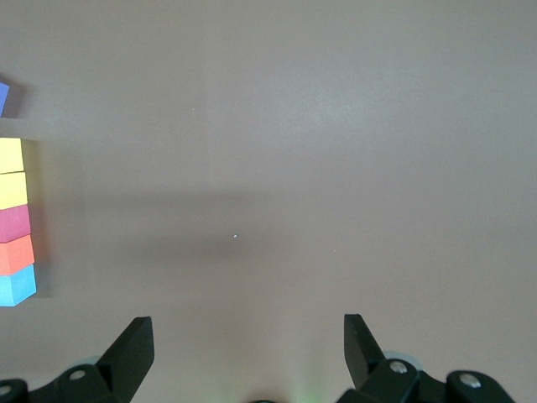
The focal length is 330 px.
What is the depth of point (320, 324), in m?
0.66
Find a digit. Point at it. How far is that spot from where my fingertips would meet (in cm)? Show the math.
Where the fingertips would meet: at (249, 321), depth ≈ 16.4 cm
Digit: at (16, 223), depth ≈ 59.1 cm
Forward = object depth − fingertip depth = 59.1 − 16.4 = 42.7 cm
Right of the fingertips ≈ -45.7 cm
Down from the fingertips ≈ -2.1 cm
Total distance = √(forward² + right² + down²) = √(42.7² + (-45.7)² + (-2.1)²) = 62.6 cm
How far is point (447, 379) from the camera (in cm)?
10.1
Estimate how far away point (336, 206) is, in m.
0.62
